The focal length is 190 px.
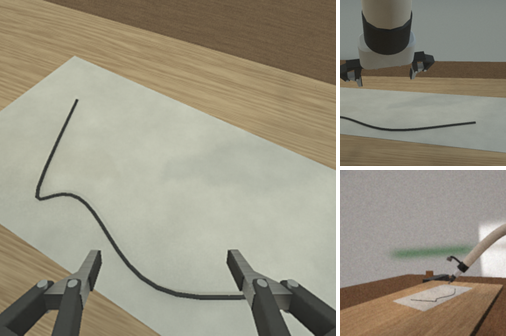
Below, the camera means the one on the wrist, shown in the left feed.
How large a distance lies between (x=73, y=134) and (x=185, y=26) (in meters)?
1.795

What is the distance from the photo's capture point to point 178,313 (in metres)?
0.180

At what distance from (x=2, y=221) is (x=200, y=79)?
35.2 cm

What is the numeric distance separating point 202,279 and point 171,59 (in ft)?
1.178

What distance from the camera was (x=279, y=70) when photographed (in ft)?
1.272

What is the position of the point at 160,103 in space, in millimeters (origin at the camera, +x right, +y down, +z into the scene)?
(-13, -101, 305)

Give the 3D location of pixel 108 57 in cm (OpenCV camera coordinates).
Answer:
(-10.9, -20.2, 34.6)

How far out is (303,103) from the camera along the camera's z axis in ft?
1.143

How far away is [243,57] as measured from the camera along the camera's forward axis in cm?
150.7

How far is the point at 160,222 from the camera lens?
0.217m

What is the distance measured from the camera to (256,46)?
1.599m

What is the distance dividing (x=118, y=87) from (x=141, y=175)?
0.541 feet

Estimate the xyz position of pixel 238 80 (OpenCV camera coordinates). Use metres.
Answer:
(0.123, -0.155, 0.357)

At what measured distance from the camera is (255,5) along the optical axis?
1968 millimetres

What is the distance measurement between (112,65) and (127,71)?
0.031 m

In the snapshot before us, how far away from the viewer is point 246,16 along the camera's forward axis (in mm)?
1832

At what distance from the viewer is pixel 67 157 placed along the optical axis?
239 millimetres
